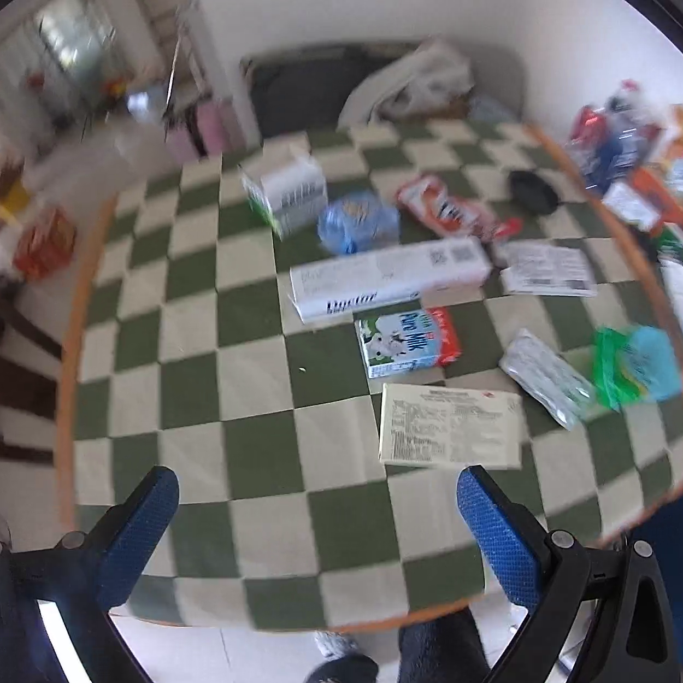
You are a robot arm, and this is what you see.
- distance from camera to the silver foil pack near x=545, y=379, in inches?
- 11.0 in
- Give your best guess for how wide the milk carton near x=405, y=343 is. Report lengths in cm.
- 5.5 cm
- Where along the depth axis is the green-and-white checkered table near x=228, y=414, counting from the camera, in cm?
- 31.0 cm
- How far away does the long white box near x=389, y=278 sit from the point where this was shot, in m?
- 0.310 m
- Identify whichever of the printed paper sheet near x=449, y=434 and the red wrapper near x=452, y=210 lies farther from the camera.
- the red wrapper
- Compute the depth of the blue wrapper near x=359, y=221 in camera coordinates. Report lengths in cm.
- 34.2 cm
